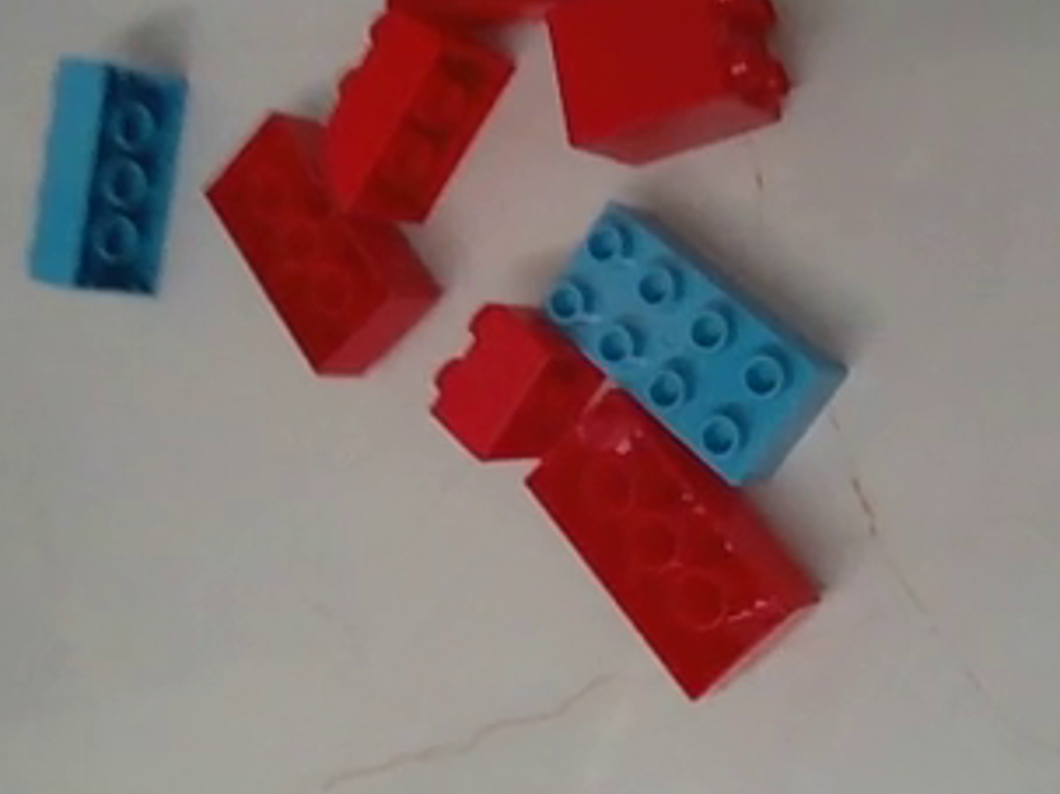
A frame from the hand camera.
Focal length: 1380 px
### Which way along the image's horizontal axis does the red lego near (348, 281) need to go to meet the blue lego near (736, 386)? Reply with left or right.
right

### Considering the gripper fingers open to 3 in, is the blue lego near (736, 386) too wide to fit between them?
no

